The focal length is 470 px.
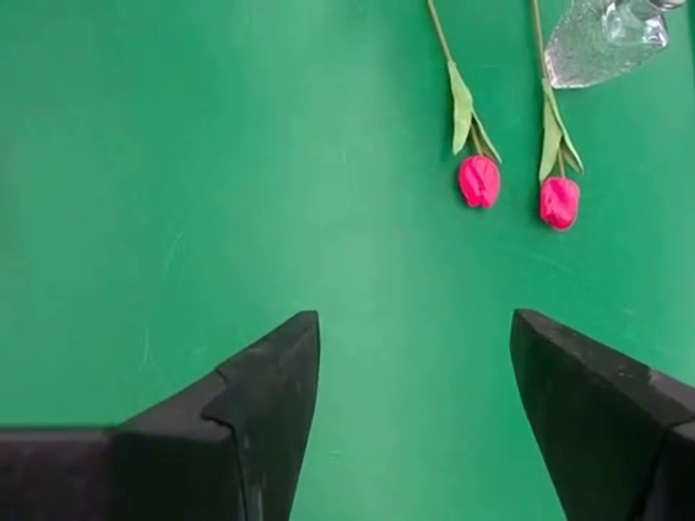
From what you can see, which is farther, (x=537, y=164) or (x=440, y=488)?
(x=537, y=164)

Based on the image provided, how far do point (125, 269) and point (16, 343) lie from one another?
0.087 m

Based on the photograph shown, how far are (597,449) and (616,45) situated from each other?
16.92 inches

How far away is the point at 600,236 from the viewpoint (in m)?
0.446

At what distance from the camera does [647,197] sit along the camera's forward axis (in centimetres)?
46.5

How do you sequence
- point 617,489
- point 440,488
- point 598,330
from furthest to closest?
point 598,330 > point 440,488 > point 617,489

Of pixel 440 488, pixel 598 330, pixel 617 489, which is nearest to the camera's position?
pixel 617 489

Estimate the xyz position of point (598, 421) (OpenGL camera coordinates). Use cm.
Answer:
(3.9, -2.5, -7.1)

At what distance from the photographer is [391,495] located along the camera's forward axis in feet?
1.190

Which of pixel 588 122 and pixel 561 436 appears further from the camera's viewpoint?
pixel 588 122

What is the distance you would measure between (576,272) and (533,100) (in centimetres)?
17.9

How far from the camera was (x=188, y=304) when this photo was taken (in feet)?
1.196

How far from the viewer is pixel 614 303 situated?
1.421 ft

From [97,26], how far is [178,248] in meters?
0.205

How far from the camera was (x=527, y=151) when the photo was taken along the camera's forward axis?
0.449 m

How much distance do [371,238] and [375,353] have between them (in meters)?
0.097

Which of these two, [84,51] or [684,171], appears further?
[684,171]

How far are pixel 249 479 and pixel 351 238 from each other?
13.33 inches

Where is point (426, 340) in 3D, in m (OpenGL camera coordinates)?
(0.067, -0.067, -0.392)

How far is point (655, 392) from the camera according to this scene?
0.064 meters

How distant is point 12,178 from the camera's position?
0.363m

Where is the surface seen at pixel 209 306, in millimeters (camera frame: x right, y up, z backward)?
(-106, -35, -367)

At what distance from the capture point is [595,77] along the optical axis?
43.4cm
